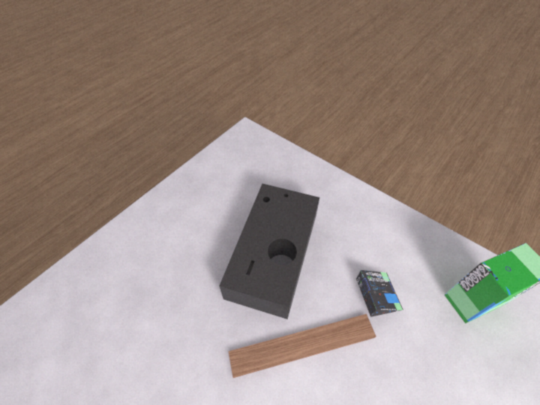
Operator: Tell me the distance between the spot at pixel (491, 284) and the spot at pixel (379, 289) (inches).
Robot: 5.7
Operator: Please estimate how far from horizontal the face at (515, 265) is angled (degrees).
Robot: 0
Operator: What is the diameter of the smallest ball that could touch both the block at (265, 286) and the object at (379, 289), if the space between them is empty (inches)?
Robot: 3.5
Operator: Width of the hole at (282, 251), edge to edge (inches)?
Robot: 1.8
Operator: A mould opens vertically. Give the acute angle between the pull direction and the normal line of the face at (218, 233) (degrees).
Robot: 0
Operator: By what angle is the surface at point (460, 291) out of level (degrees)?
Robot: 90
